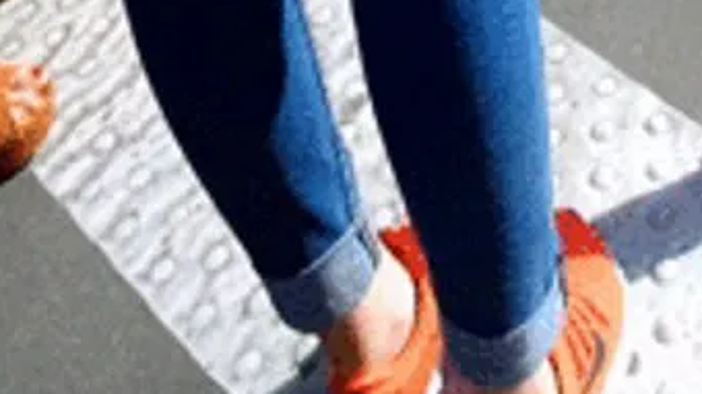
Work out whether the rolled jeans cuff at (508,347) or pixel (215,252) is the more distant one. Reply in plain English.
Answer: pixel (215,252)
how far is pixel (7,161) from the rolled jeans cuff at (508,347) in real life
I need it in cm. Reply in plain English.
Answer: About 95 cm, straight-line.
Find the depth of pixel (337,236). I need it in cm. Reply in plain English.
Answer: I'd say 217 cm.
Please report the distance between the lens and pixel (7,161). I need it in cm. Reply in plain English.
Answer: Pixel (7,161) sits about 281 cm away.
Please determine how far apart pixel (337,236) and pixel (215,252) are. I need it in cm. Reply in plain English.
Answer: Estimated: 55 cm.
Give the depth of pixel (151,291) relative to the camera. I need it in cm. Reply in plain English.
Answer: Estimated at 267 cm.
